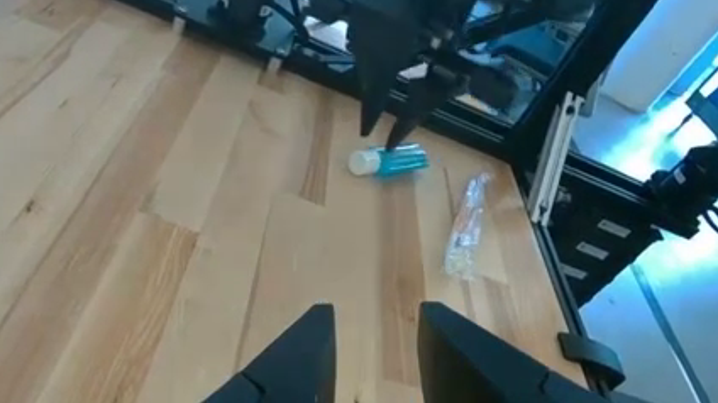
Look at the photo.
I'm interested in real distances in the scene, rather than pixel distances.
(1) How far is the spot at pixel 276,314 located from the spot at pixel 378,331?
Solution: About 0.074 meters.
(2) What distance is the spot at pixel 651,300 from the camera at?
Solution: About 2.380 meters.
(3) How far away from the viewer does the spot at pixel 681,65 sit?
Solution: About 3.971 meters.
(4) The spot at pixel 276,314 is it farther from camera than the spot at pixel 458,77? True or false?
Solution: False.
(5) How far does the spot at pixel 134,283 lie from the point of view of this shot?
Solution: About 0.319 meters.
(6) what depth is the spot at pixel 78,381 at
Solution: About 0.261 meters.
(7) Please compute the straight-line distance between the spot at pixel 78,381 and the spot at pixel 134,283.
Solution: About 0.071 meters.
